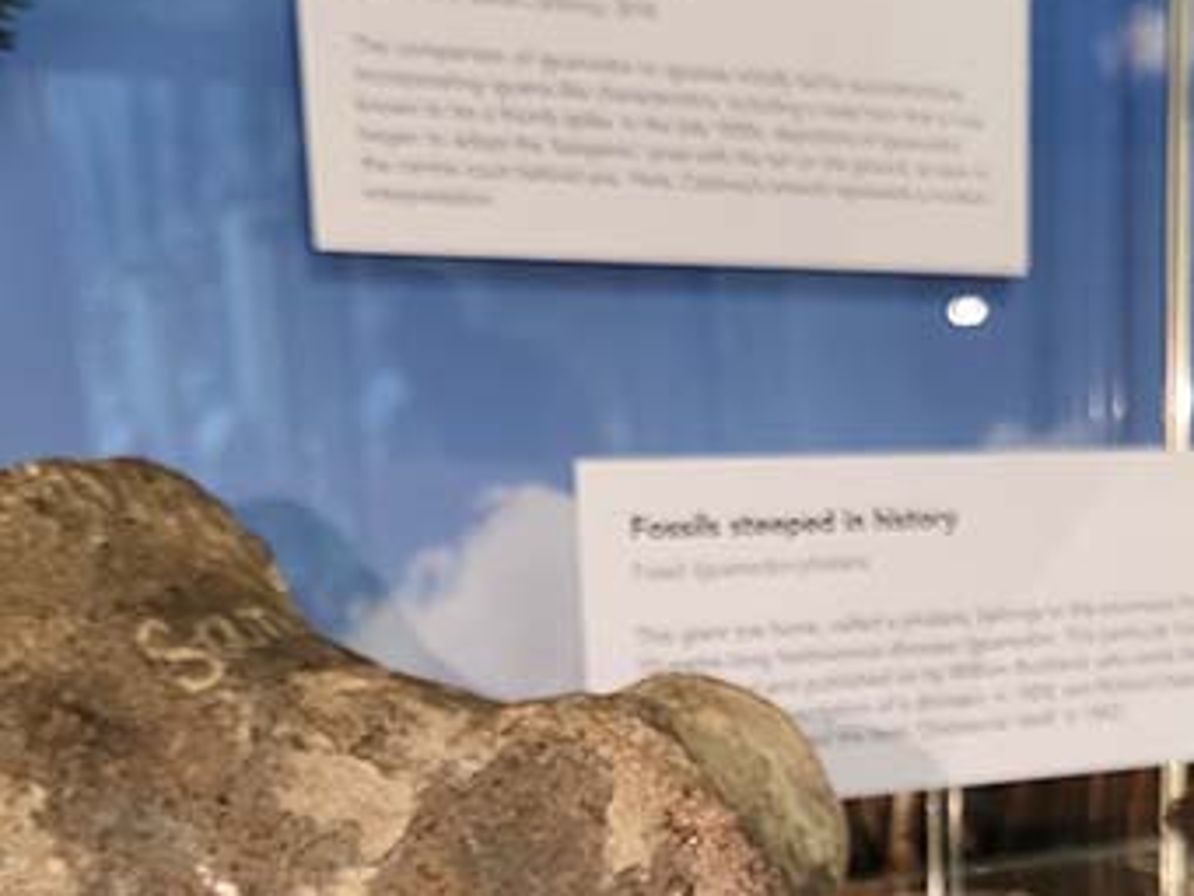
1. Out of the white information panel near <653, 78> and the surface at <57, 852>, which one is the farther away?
white information panel near <653, 78>
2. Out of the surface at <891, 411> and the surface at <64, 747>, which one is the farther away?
surface at <891, 411>
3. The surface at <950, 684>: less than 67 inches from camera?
Yes.
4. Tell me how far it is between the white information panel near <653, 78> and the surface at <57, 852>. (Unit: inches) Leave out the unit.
9.1
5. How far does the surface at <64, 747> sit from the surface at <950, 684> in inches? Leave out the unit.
9.4
